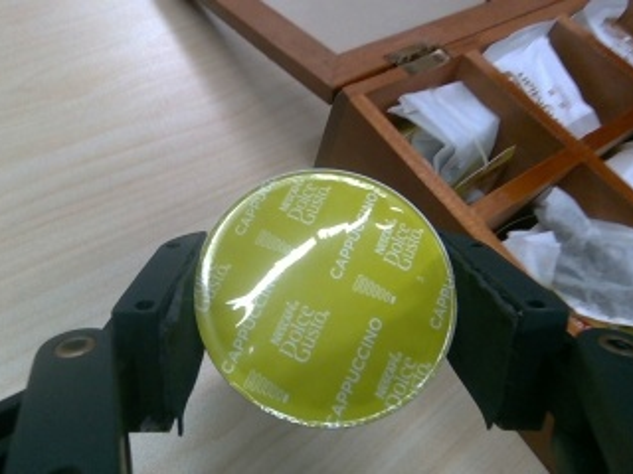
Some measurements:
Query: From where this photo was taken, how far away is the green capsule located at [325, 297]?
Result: The estimated depth of the green capsule located at [325, 297] from the camera is 0.084 meters.
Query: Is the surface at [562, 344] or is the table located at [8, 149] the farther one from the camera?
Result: Between the surface at [562, 344] and the table located at [8, 149], the more distant from the lens is the table located at [8, 149].
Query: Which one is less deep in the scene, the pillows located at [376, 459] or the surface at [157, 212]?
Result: I don't see the pillows anywhere in the frame.
